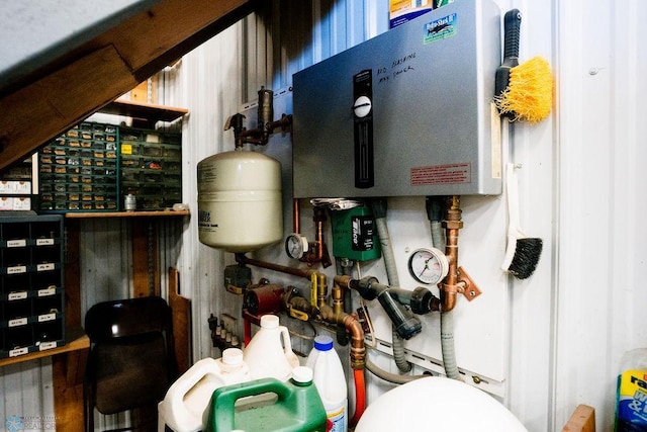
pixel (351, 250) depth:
98.0 centimetres
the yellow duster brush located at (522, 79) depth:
75.1 centimetres
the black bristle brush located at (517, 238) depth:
78.2 centimetres
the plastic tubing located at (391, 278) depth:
95.5 centimetres
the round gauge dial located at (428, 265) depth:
84.5 centimetres
